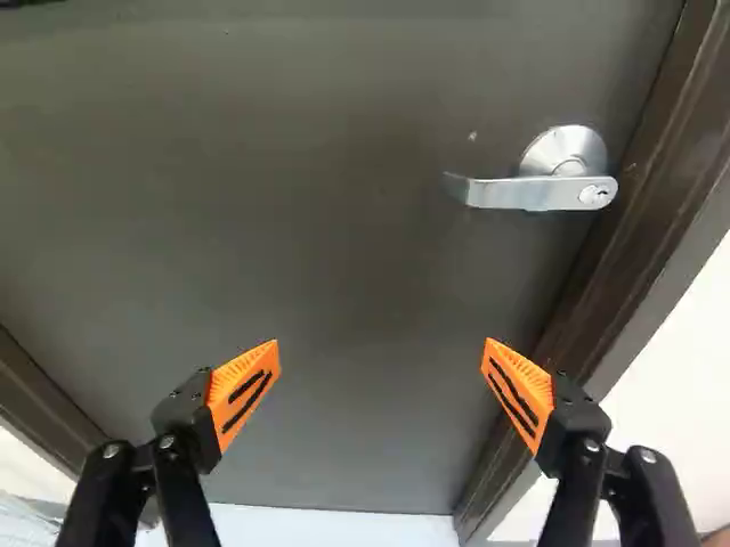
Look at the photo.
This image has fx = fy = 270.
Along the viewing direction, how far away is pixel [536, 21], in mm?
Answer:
218 millimetres
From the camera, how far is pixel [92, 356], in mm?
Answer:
480 millimetres
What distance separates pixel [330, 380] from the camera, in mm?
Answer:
475 millimetres
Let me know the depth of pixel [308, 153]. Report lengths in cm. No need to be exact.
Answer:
28 centimetres
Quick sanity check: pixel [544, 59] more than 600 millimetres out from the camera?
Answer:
No
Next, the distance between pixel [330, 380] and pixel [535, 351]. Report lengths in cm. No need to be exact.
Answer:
33 centimetres
